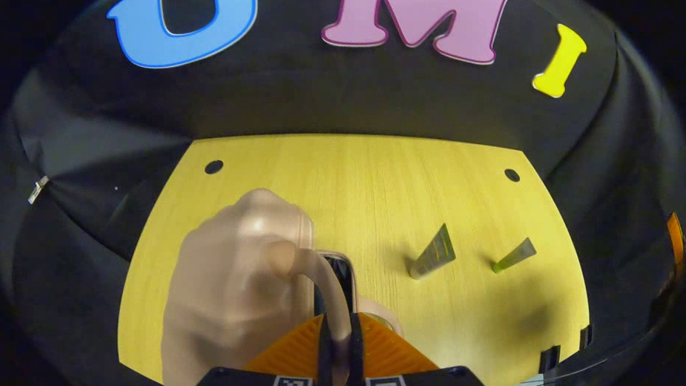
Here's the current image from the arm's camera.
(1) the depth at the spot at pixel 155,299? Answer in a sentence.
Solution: The estimated depth of the spot at pixel 155,299 from the camera is 0.331 m.
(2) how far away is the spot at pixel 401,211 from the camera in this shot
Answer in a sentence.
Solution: The spot at pixel 401,211 lies at roughly 0.478 m from the camera.
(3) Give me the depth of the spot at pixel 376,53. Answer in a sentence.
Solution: Along the camera's viewing axis, the spot at pixel 376,53 is 0.392 m out.
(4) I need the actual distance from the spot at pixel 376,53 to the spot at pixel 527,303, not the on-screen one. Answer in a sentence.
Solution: Measured point to point, the spot at pixel 376,53 and the spot at pixel 527,303 are 0.687 m apart.
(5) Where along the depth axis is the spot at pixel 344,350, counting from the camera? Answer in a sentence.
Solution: From the viewpoint of this photo, the spot at pixel 344,350 is 0.095 m away.
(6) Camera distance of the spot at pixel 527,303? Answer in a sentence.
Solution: The depth at the spot at pixel 527,303 is 0.354 m.
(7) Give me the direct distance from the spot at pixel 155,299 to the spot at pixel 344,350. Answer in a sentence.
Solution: From the spot at pixel 155,299 to the spot at pixel 344,350 it is 0.487 m.
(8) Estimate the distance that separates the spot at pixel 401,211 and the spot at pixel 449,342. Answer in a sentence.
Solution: In the real scene, the spot at pixel 401,211 and the spot at pixel 449,342 are separated by 0.310 m, point to point.
